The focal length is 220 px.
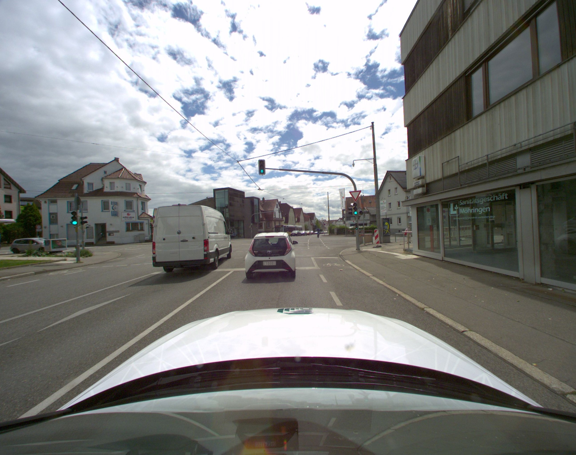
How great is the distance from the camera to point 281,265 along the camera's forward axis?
6494 millimetres

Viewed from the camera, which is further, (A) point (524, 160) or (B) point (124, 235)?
(B) point (124, 235)

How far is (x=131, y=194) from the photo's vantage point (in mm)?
34489

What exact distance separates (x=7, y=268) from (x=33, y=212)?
41815 millimetres

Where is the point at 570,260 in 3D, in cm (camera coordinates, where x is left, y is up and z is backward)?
(-844, -101, -653)

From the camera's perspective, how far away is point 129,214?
1345 inches

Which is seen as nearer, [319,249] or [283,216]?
[319,249]

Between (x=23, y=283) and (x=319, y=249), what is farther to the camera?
(x=319, y=249)

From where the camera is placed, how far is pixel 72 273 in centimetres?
988

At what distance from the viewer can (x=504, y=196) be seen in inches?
223

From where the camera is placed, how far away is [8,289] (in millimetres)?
7041

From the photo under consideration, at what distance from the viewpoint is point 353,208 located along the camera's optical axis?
7741 cm

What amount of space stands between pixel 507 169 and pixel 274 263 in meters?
6.67

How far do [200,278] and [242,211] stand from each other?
39287 millimetres

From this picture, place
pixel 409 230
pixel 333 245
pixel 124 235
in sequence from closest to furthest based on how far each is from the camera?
pixel 409 230, pixel 333 245, pixel 124 235

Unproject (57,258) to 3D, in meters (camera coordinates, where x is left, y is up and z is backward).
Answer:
(15.86, -2.16, -14.58)

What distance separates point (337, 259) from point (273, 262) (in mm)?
5075

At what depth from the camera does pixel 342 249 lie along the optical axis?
15903 mm

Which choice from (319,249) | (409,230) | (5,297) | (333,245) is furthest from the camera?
(333,245)

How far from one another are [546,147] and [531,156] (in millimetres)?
311

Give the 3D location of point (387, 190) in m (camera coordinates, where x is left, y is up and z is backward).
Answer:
(-20.04, 7.42, -45.30)

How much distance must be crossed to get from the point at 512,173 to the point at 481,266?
2.82 meters

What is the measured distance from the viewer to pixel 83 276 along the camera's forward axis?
8.85 metres
